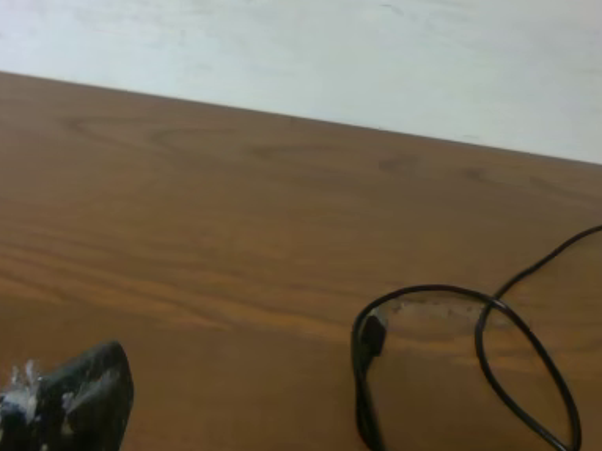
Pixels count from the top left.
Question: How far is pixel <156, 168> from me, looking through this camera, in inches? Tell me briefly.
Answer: Estimated at 19.5 inches.

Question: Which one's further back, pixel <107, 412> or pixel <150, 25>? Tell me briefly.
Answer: Looks like pixel <150, 25>.

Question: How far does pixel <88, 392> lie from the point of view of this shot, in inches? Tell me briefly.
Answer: 3.5 inches or so.

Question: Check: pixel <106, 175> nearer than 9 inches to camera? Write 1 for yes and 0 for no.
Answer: 0

